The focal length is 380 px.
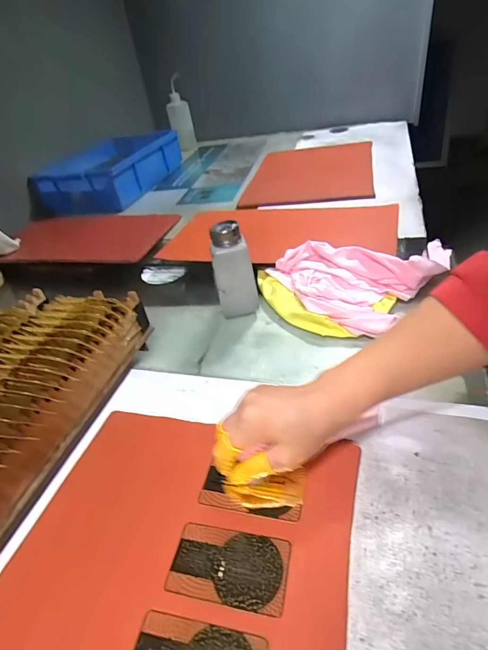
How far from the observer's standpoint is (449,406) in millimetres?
365

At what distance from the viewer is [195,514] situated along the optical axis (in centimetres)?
31.1

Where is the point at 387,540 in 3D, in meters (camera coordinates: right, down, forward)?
(0.107, 0.161, 0.281)

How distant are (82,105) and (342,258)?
4.394 feet

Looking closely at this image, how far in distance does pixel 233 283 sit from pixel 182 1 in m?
0.976

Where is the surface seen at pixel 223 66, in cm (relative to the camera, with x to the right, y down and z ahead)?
(-6.3, -79.0, 115.3)

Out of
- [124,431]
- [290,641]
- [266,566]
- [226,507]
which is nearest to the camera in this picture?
[290,641]

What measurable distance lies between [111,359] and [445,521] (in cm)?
36.5

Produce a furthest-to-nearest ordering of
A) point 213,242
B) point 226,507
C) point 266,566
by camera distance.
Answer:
point 213,242, point 226,507, point 266,566

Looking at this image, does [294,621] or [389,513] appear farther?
[389,513]

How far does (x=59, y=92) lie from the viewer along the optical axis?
136.6 cm

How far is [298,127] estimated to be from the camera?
134.9cm

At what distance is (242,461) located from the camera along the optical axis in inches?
12.68

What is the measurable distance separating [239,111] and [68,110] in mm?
651

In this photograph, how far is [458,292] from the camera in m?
0.313

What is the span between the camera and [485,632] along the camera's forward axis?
0.233 m

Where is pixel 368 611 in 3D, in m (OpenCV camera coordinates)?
(0.082, 0.190, 0.250)

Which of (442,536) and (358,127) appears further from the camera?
(358,127)

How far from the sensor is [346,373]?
316 mm

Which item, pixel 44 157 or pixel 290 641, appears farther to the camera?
pixel 44 157

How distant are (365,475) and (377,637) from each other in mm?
110

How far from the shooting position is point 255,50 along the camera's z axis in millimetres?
984

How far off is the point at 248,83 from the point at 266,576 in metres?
1.295
